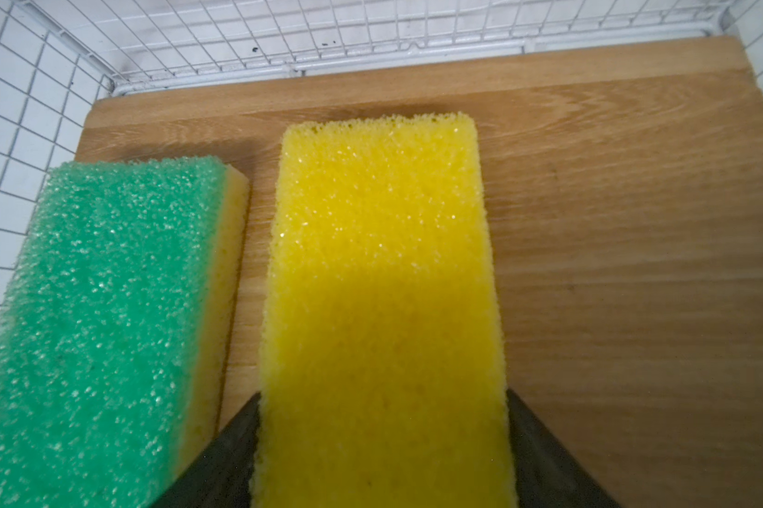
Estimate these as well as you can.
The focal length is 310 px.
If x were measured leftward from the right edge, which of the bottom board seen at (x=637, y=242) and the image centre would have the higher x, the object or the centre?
The centre.
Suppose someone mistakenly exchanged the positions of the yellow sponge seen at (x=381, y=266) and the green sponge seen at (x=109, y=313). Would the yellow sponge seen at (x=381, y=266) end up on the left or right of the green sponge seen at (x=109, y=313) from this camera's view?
Left.
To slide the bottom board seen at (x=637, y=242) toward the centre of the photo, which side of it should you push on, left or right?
Right.
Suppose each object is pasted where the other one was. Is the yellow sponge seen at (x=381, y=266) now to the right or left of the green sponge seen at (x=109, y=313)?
Left.
